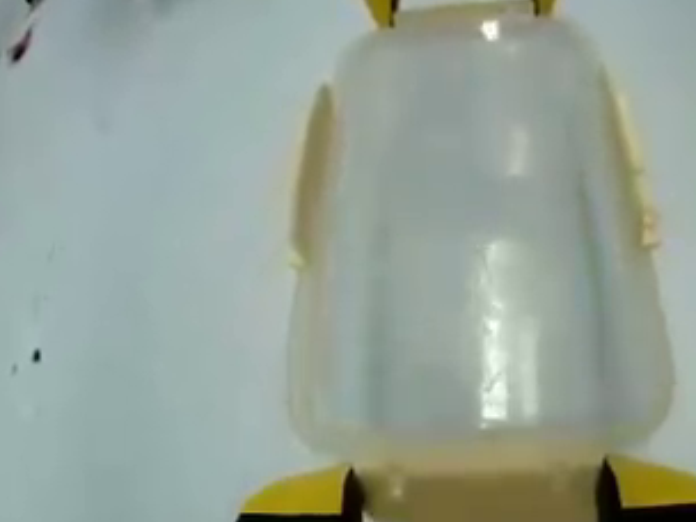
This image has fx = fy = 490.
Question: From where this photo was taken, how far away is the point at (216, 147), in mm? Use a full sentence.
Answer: The point at (216, 147) lies at roughly 325 mm from the camera.

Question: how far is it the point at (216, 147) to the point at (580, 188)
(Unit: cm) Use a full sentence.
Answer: In the real scene, the point at (216, 147) and the point at (580, 188) are separated by 23.8 cm, point to point.

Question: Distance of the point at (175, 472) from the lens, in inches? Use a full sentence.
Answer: The distance between the lens and the point at (175, 472) is 9.1 in.

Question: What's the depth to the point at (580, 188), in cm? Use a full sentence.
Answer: Along the camera's viewing axis, the point at (580, 188) is 19.8 cm out.

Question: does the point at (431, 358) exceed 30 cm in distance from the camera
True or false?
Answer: false

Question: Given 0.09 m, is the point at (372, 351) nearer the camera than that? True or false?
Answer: false

